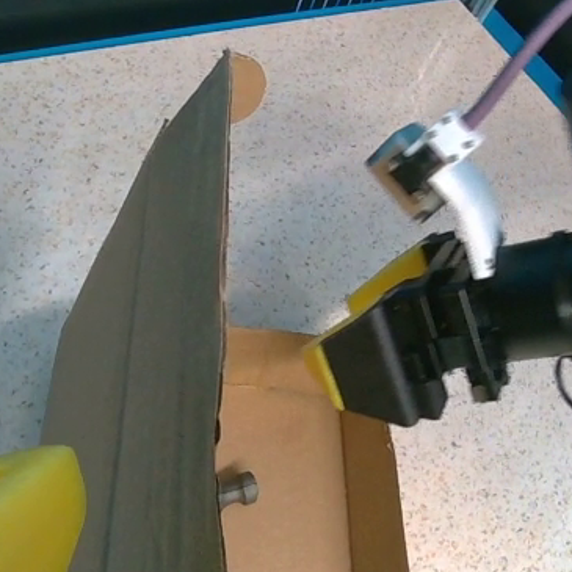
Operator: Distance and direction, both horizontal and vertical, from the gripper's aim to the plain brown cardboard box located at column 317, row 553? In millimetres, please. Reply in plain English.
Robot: The planar move that aligns the end effector with the plain brown cardboard box located at column 317, row 553 is 11 millimetres to the left and 240 millimetres down.
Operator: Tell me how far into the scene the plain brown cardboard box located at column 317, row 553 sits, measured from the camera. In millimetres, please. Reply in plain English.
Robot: From where the picture was taken, the plain brown cardboard box located at column 317, row 553 is about 351 millimetres away.
